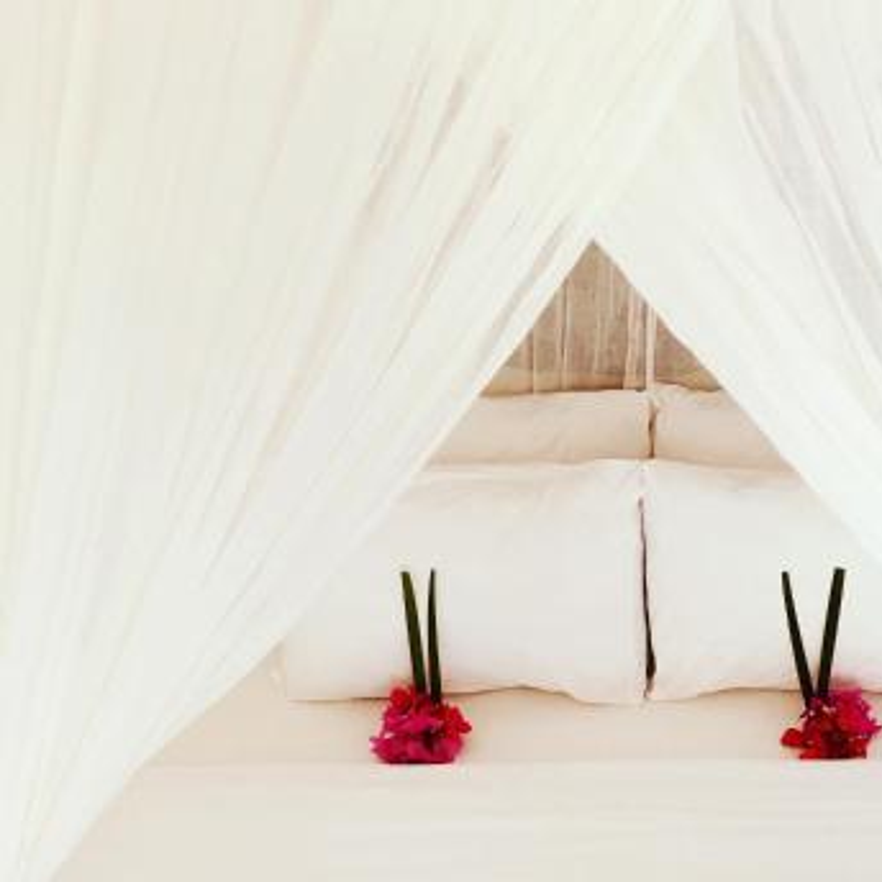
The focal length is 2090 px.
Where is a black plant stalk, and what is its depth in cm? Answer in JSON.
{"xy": [798, 644], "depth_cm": 377.3}
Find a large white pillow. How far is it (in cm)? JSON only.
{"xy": [493, 588], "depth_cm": 382.0}
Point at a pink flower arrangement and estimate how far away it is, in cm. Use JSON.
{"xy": [421, 698], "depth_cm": 373.0}
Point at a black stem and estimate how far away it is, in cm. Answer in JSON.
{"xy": [434, 644], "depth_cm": 379.2}
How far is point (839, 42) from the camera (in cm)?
260.8
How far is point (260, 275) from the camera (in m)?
2.602
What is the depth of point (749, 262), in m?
2.664
